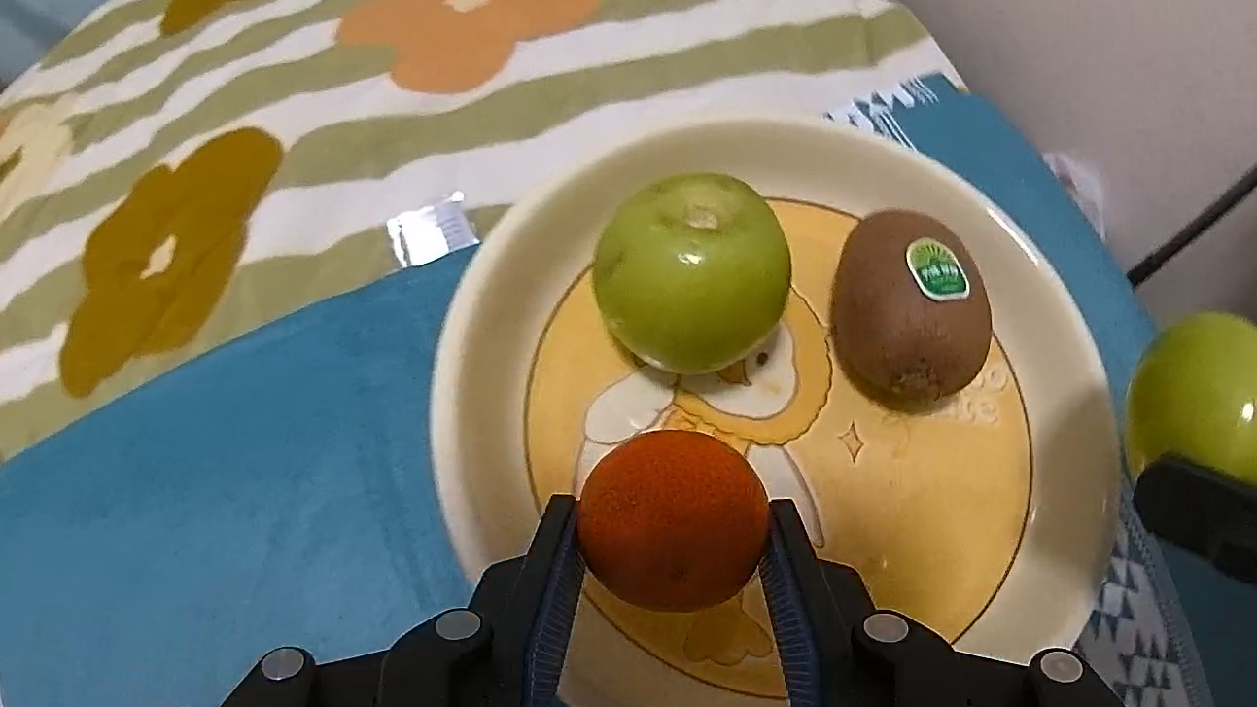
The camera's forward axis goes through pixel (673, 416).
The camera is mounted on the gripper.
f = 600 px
Report x, y, z in centimetres for the apple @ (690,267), relative to the camera, with axes x forward, y right, z down.
(14.1, 0.4, -2.2)
Estimate the offset from the camera to the small mandarin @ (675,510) in centimetres, expressed along x forward, y right, z down.
(10.4, 0.0, 2.6)
